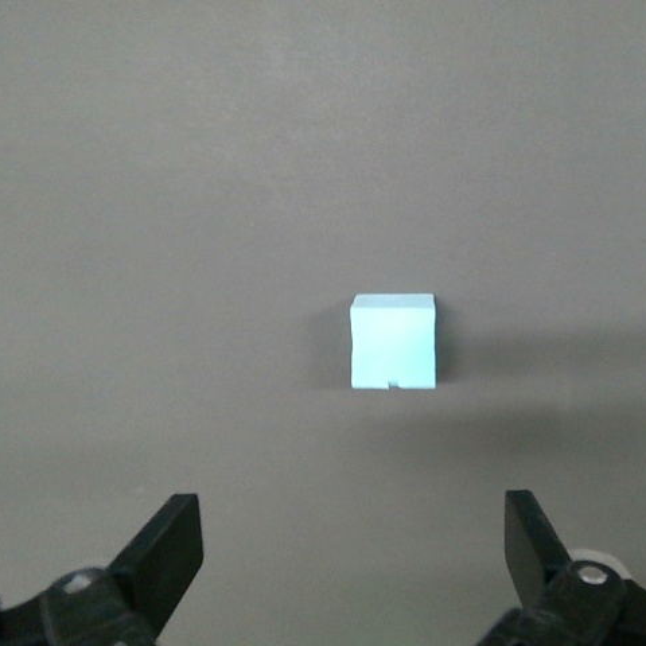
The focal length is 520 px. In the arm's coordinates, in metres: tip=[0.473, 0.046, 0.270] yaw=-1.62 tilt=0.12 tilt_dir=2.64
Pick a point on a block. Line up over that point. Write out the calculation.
Block: pixel (390, 323)
Where the gripper would land: (387, 364)
Gap right in the image ≈ 0.003 m
Gap up in the image ≈ 0.027 m
Image right, in the arm's axes = (cos(yaw), sin(yaw)) = (cos(-1.62), sin(-1.62)) = (-0.049, -0.999)
Image up, in the arm's axes = (-sin(yaw), cos(yaw)) = (0.999, -0.049)
Move = gap right × image right + gap up × image up = 0.003 × (-0.049, -0.999) + 0.027 × (0.999, -0.049) = (0.027, -0.004) m
Goal = tip + move = (0.473, 0.046) + (0.027, -0.004) = (0.500, 0.042) m
Distance to move = √(0.027² + (-0.004)²) = 0.027 m
Lined up to begin with (within 0.02 m)? 0.027 ≥ 0.02, so no
